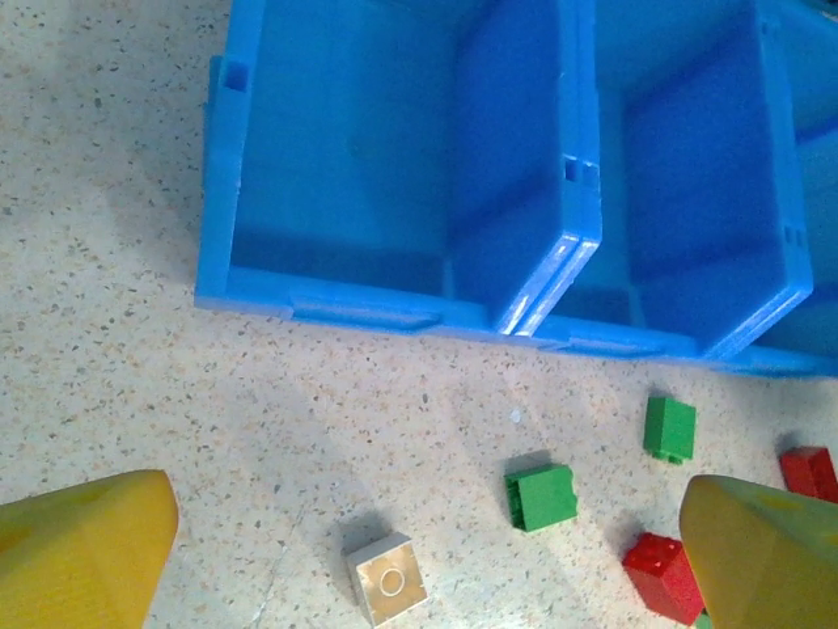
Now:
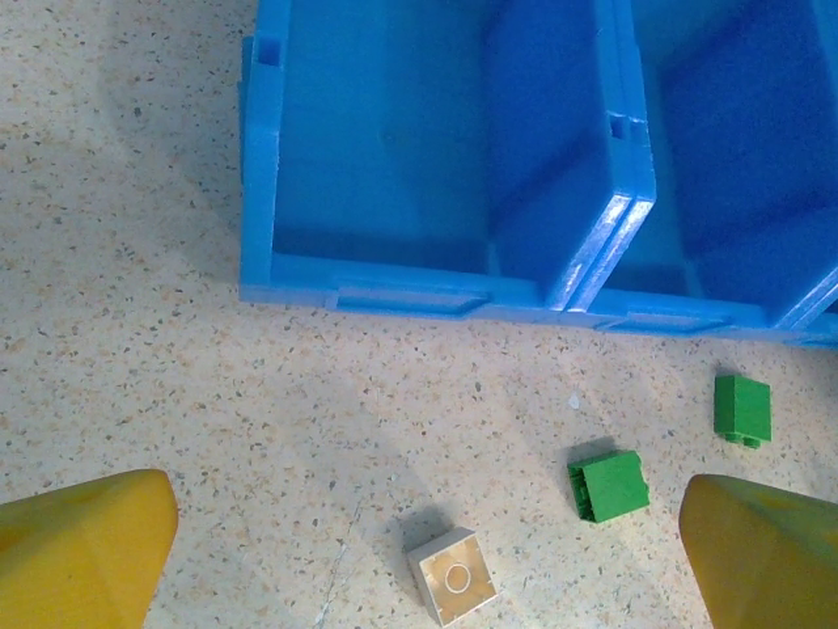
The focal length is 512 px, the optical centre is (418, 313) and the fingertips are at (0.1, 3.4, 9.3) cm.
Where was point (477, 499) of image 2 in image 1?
[416, 506]
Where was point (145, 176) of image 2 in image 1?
[104, 170]
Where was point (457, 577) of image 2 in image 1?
[391, 580]
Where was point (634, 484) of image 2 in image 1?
[565, 495]
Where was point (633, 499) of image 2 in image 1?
[562, 510]
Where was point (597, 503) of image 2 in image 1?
[529, 513]
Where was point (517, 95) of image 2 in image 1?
[483, 117]
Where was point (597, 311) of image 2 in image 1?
[542, 335]
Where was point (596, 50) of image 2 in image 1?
[557, 92]
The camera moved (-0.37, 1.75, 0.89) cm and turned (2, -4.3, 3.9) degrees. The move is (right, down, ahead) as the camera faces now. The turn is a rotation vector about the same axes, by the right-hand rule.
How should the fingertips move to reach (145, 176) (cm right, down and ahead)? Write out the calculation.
In image 1: (104, 170)
Lens distortion: small
Corrected for the turn = (104, 170) rotated by (-2, 4.3, -3.9) degrees = (149, 214)
Disparity in y = 214 - 176 = 38 px
Pixels from centre = 214 - 313 = -99 px
Depth = (focal length × move down - pixels from centre × move ahead) / disparity = (512 × 1.75 - (-99) × 0.89) / 38 = (896 - (-88.11)) / 38 = 984.11 / 38 = 25.9 cm
Right of the camera ≈ -14.0 cm
Down from the camera ≈ -7.0 cm
From the fingertips = (right, down, depth) - fingertips = (-14.0, -7.0, 25.9) - (0.1, 3.4, 9.3) = (-14.1, -10.4, 16.6) cm
If I closed now, would that point be between the fingertips? no
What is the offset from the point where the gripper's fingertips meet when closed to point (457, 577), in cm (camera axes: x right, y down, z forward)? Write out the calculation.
In image 1: (391, 580)
Lens distortion: small
Corrected for the turn = (391, 580) rotated by (-2, 4.3, -3.9) degrees = (448, 603)
Disparity in y = 603 - 577 = 26 px
Pixels from centre = 603 - 313 = 290 px
Depth = (focal length × move down - pixels from centre × move ahead) / disparity = (512 × 1.75 - 290 × 0.89) / 26 = (896 - 258.1) / 26 = 637.9 / 26 = 24.5 cm
Right of the camera = (x - centre x) × depth / focal length = (457 - 418) × 24.5 / 512 = 1.9 cm
Down from the camera = (y - centre y) × depth / focal length = (577 - 313) × 24.5 / 512 = 12.6 cm
From the fingertips = (right, down, depth) - fingertips = (1.9, 12.6, 24.5) - (0.1, 3.4, 9.3) = (1.8, 9.2, 15.2) cm
If I closed now, would that point be between the fingertips? no
